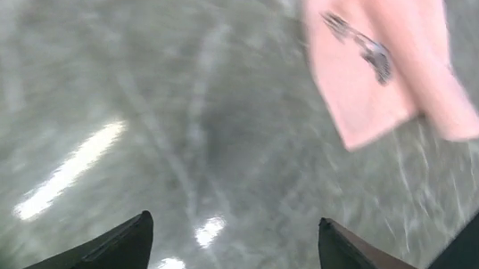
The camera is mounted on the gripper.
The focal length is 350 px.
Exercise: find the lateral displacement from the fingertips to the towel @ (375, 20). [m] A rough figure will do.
right: 0.12 metres
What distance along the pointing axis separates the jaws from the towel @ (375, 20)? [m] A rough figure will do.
0.23 metres
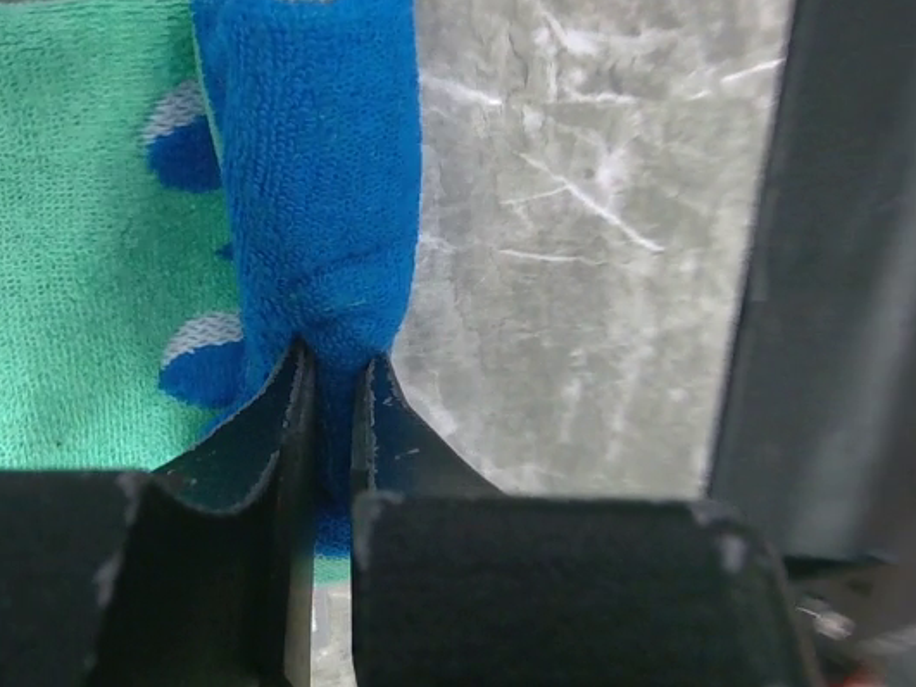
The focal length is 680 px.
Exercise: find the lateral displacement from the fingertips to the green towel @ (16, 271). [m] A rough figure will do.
left: 0.07 metres
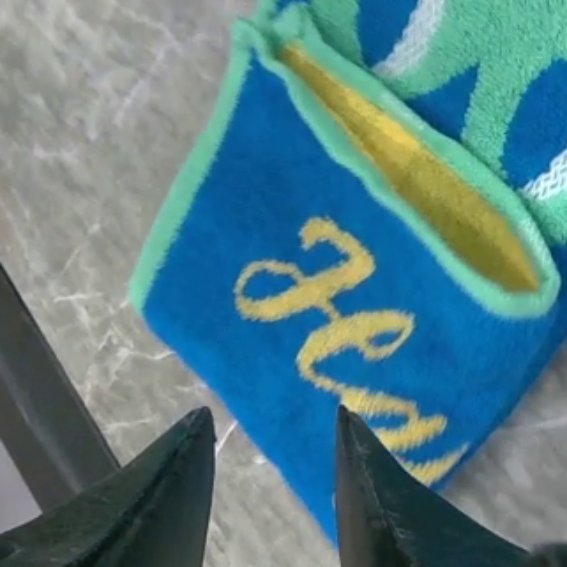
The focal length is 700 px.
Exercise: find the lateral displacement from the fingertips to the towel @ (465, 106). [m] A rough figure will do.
right: 0.04 metres
